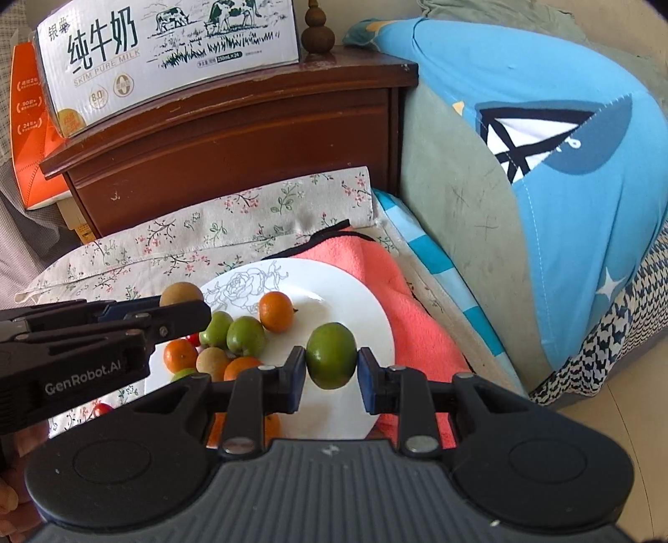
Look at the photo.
distance from the coral towel @ (400, 309) to the dark wooden cabinet @ (233, 137) ... 264 millimeters
the coral towel @ (400, 309) z distance from camera ... 240 millimeters
camera range to the dark wooden cabinet @ (233, 137) ... 321 millimeters
nearer to lens (the spot at pixel (528, 140) / the pale brown fruit @ (213, 361)) ... the spot at pixel (528, 140)
range the green round fruit @ (331, 355) to the blue-covered cushion @ (542, 176) ... 170 millimeters
distance the white plate @ (334, 287) to the pale brown fruit @ (213, 361) ... 114 millimeters
